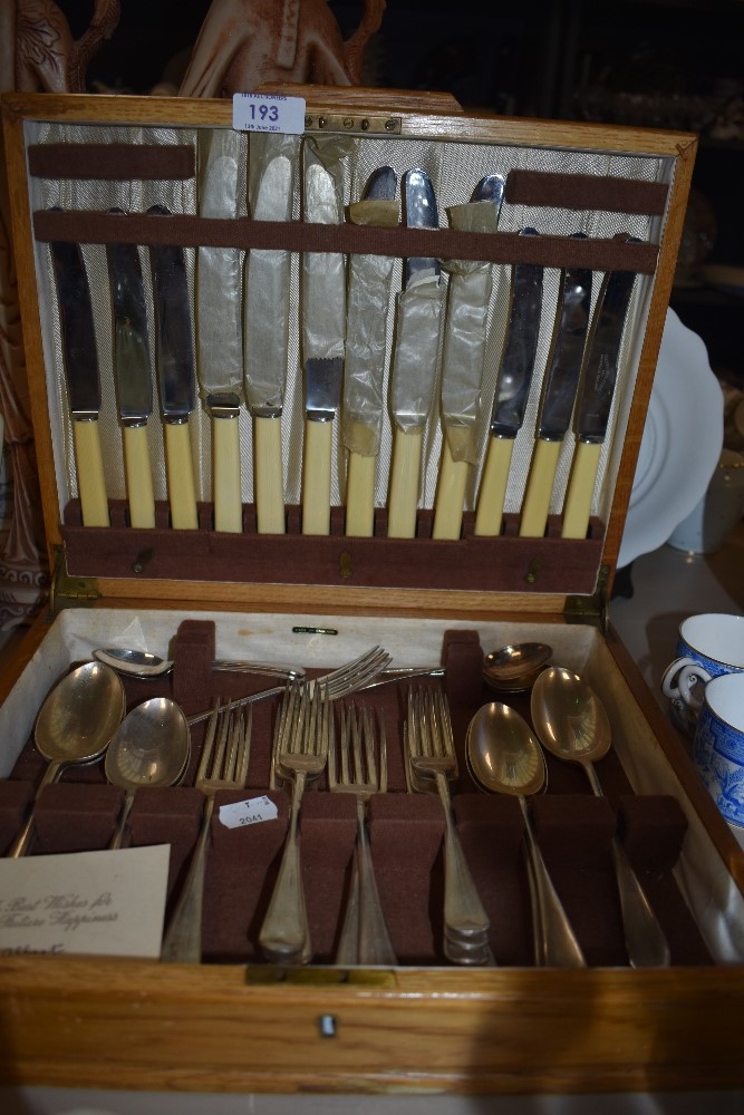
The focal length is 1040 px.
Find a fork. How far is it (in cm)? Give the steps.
Position in the image: (297, 767)
Opposite edges: (283, 961), (308, 687)
Span in pixels = √((308 - 283)² + (961 - 687)²) = 275 px
Physical span ≈ 14.9 cm
Depth = focal length × physical span / span in pixels = 1040 × 14.9 / 275 = 56.3 cm
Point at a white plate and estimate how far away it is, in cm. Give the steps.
Position in the image: (674, 442)
Opposite edges: (649, 551), (696, 335)
Span in pixels = √((696 - 649)² + (551 - 335)²) = 221 px
Physical span ≈ 15.8 cm
Depth = focal length × physical span / span in pixels = 1040 × 15.8 / 221 = 74.4 cm
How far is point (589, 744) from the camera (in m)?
0.591
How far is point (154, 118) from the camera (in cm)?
54.4
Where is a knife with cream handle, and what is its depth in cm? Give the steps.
Position in the image: (220, 322)
Opposite edges: (216, 128), (226, 530)
Span in pixels = √((226 - 216)² + (530 - 128)²) = 402 px
Physical span ≈ 22.6 cm
Depth = focal length × physical span / span in pixels = 1040 × 22.6 / 402 = 58.5 cm
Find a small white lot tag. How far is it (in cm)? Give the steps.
Position in the image: (268, 113)
Opposite edges: (232, 109), (303, 117)
Span in pixels = √((303 - 232)² + (117 - 109)²) = 71 px
Physical span ≈ 3.7 cm
Depth = focal length × physical span / span in pixels = 1040 × 3.7 / 71 = 54.2 cm
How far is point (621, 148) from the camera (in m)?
0.558
